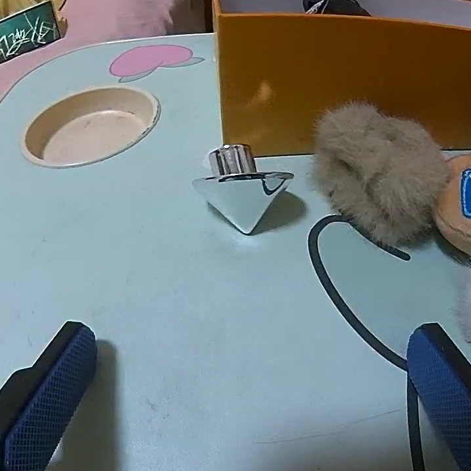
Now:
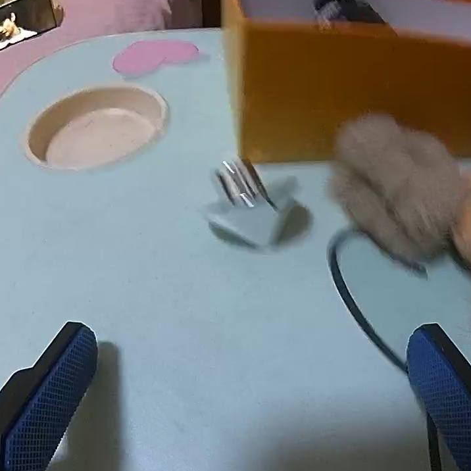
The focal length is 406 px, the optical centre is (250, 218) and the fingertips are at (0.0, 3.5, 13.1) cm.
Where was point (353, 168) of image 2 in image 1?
[333, 154]
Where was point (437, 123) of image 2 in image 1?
[425, 113]
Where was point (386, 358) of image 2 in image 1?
[370, 347]
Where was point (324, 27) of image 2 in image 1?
[300, 15]
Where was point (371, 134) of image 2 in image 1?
[351, 120]
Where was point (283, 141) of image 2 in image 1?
[270, 134]
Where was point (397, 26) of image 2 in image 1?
[380, 17]
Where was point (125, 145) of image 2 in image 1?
[119, 142]
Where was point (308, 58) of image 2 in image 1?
[284, 45]
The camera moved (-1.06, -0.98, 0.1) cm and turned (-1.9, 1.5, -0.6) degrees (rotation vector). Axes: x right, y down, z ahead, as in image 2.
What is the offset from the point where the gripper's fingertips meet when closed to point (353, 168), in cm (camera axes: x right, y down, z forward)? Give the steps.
Match in image 1: (333, 154)
Lens distortion: small
With the camera's turn undone = (333, 154) rotated by (1.9, -1.5, 0.6) degrees = (323, 141)
Shift in x = 323 − 353 = -30 px
Pixels from centre = 323 − 250 = 73 px
Depth = (focal length × move right − pixels from centre × move ahead) ÷ shift = (406 × (-1.06) − 73 × 0.1) ÷ (-30) = (-430.36 − 7.3) ÷ (-30) = -437.66 ÷ (-30) = 14.6 cm
Right of the camera = (x − centre x) × depth ÷ focal length = (353 − 250) × 14.6 ÷ 406 = 3.7 cm
Down from the camera = (y − centre y) × depth ÷ focal length = (168 − 218) × 14.6 ÷ 406 = -1.8 cm
From the fingertips = (right, down, depth) − fingertips = (3.7, -1.8, 14.6) − (0.0, 3.5, 13.1) = (3.7, -5.3, 1.5) cm
Would the fingertips close on that exact spot? no
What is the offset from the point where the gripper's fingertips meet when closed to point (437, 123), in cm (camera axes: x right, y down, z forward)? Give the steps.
Match in image 1: (425, 113)
Lens distortion: too large to triangulate
Depth ≈ 16.4 cm
Right of the camera ≈ 8.4 cm
Down from the camera ≈ -4.2 cm
From the fingertips = (right, down, depth) − fingertips = (8.4, -4.2, 16.4) − (0.0, 3.5, 13.1) = (8.4, -7.7, 3.3) cm
Would the fingertips close on that exact spot? no
